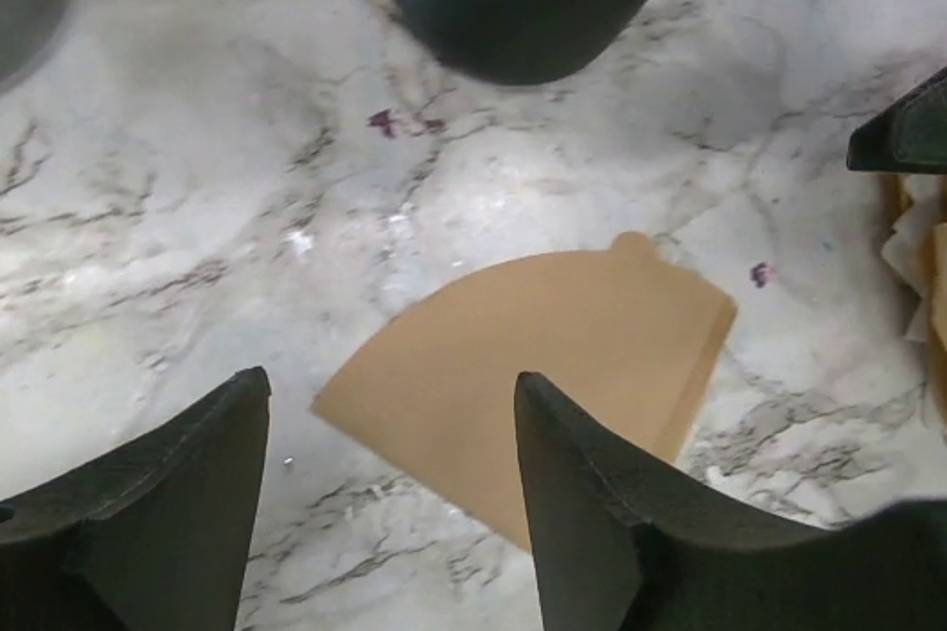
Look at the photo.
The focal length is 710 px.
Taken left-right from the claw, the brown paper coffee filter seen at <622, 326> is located 7.6 cm to the right.
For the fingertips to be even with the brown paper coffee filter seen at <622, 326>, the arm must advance 6.7 cm.
